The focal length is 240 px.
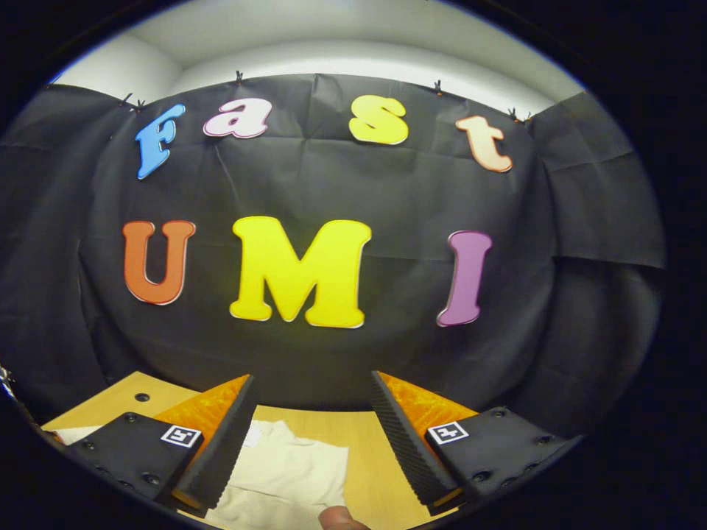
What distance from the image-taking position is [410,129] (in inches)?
25.79

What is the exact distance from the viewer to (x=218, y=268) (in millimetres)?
574

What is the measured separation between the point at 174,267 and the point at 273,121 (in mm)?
622

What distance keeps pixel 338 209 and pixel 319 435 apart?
0.731 m

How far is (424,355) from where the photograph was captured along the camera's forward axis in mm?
654

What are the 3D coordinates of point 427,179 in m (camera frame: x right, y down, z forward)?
(0.234, -0.292, 0.651)

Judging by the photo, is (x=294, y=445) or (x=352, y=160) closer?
(x=294, y=445)

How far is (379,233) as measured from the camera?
626 mm

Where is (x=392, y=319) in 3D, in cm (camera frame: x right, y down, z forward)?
(11.1, 17.0, 63.2)

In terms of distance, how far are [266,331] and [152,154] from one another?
2.715 feet

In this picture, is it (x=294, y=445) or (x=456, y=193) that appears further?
(x=456, y=193)

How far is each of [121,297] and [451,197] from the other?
1.166m

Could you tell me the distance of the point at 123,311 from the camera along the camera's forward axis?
1.689 feet

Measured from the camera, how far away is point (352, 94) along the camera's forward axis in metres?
0.636

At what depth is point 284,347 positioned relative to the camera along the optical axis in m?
0.604

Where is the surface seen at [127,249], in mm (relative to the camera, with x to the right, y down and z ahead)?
(-743, -70, 510)

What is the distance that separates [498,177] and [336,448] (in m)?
1.073

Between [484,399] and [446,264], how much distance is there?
641 mm

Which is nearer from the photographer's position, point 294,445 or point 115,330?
point 294,445

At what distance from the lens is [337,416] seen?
2.024 ft

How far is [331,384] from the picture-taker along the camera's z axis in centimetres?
62.9
